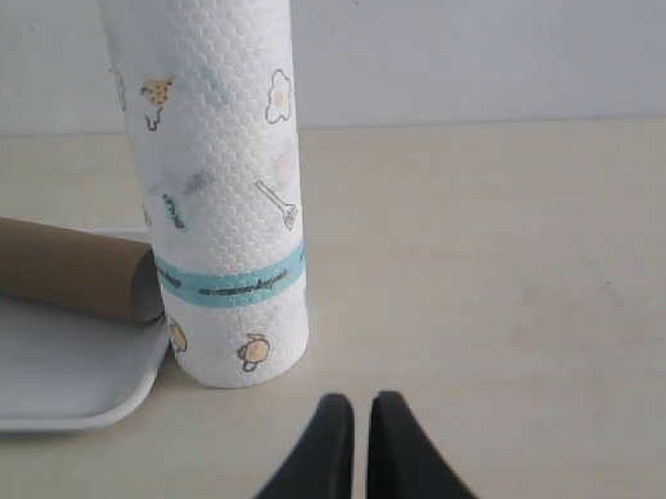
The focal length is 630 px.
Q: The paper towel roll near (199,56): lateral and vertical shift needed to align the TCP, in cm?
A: 6.7 cm to the left; 6.3 cm up.
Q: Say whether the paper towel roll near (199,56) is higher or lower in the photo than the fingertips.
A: Higher.
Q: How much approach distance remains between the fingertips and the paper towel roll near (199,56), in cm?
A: About 17.7 cm.
